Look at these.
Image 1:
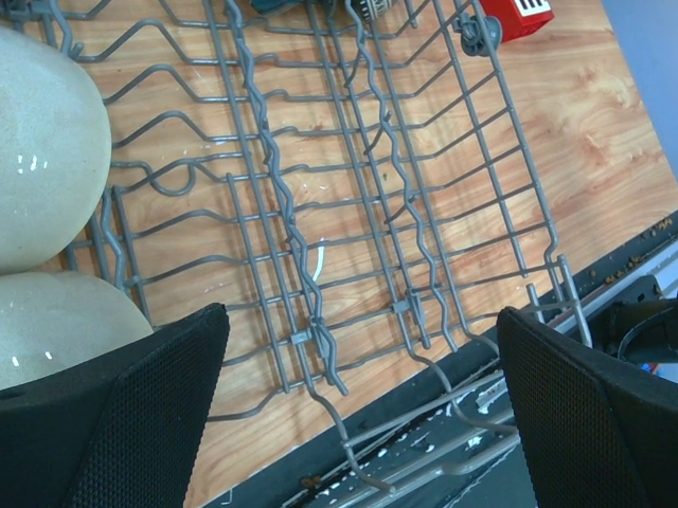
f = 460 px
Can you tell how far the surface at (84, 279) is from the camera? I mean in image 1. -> 8.3 inches.
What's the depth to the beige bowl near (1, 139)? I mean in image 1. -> 7.2 inches.
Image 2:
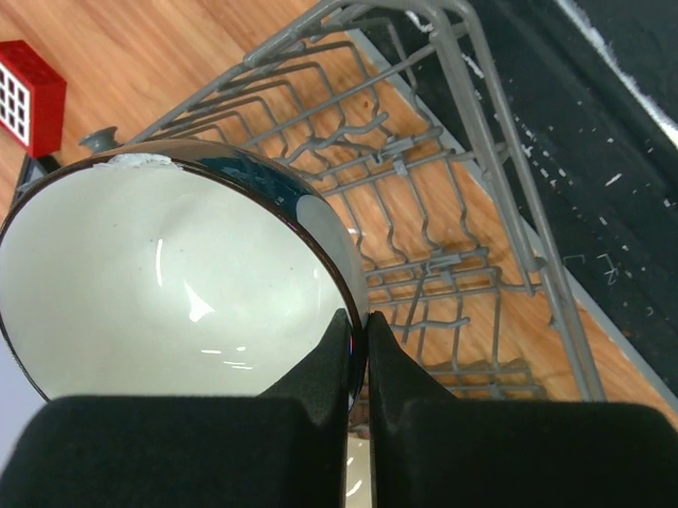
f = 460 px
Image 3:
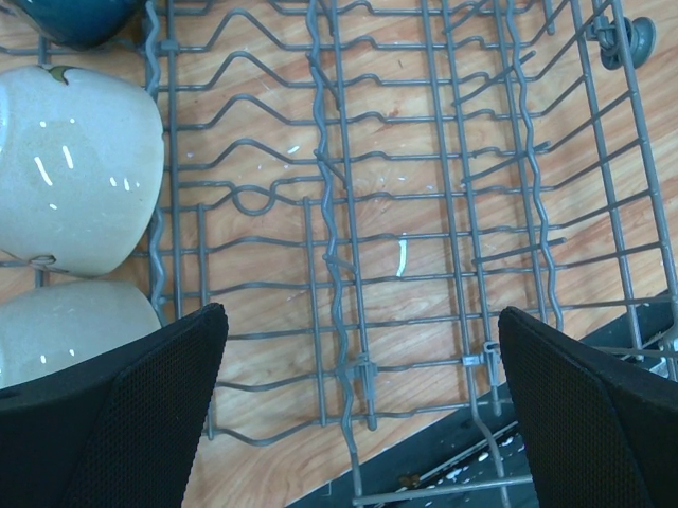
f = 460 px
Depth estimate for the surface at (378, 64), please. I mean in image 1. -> 15.7 inches.
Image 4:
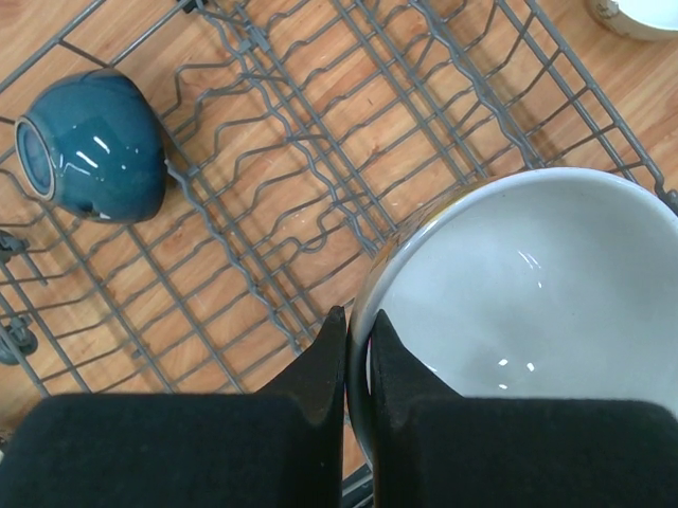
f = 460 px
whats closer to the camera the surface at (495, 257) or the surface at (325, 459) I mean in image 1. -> The surface at (325, 459).
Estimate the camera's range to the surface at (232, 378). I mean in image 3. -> 11.7 inches.
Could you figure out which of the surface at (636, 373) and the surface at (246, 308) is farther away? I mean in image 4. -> The surface at (246, 308).
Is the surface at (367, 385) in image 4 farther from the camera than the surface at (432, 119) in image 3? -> Nope.
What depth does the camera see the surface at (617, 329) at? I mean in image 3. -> 12.7 inches.
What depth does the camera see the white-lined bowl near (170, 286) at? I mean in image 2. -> 7.0 inches.
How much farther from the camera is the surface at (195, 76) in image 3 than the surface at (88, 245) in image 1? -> 2.2 inches.
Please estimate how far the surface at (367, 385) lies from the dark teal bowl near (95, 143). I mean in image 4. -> 12.5 inches.
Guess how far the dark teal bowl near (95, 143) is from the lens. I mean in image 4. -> 12.9 inches.
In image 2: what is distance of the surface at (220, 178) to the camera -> 4.4 inches.
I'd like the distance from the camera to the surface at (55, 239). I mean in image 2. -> 5.6 inches.
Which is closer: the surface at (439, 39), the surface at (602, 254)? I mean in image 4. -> The surface at (602, 254).
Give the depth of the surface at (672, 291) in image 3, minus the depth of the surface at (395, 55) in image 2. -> -2.0 inches.
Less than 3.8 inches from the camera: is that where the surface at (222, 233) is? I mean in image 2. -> Nope.
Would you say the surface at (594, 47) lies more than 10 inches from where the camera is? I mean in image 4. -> Yep.
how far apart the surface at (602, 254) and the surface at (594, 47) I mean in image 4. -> 11.5 inches.
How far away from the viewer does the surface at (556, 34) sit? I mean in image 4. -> 10.9 inches.
